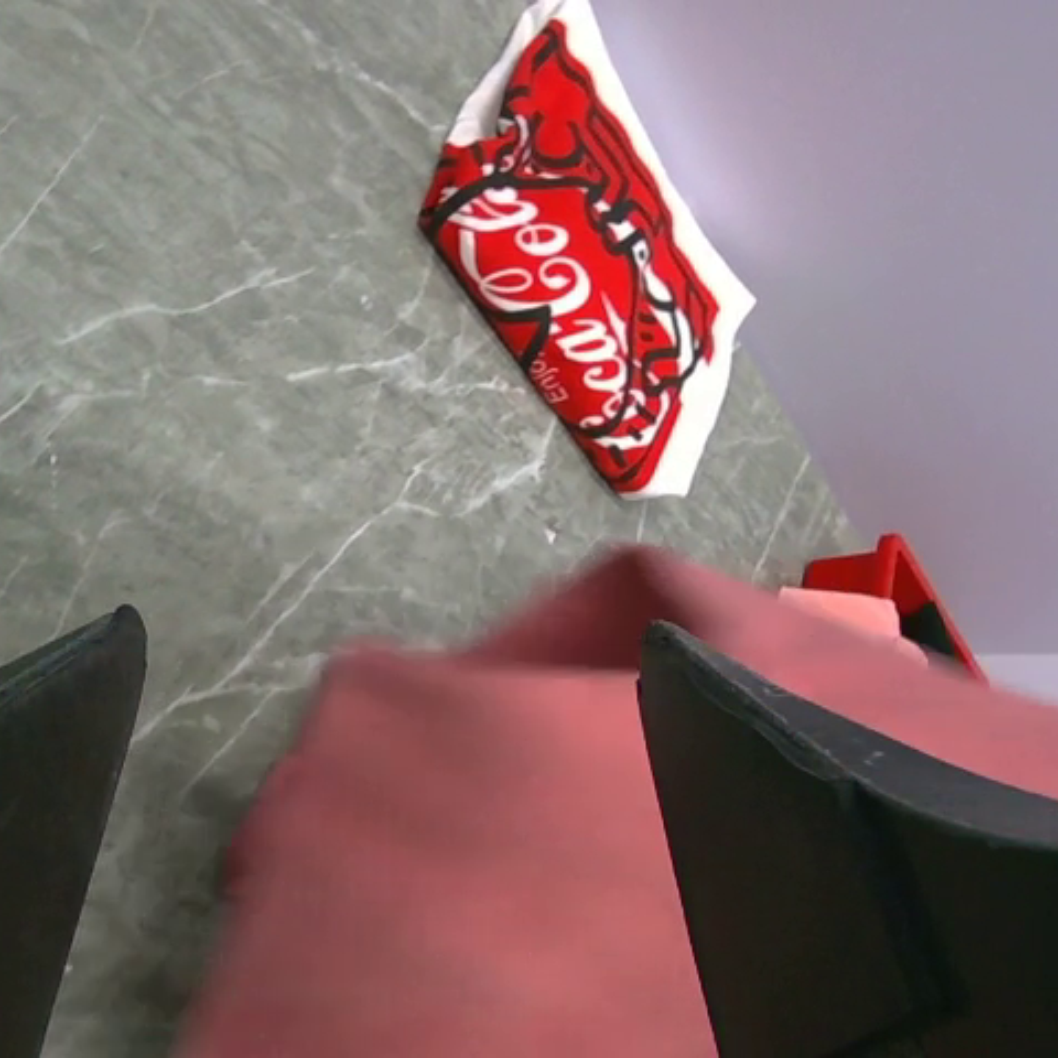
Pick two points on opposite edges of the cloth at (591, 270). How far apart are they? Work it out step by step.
Actual size ≈ 27.1 cm
Edges: (484, 77), (698, 463)
Size in the image = √((698 - 484)² + (463 - 77)²) = 441 px
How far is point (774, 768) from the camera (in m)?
0.092
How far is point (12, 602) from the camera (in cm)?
30.1
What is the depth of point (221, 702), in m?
0.354
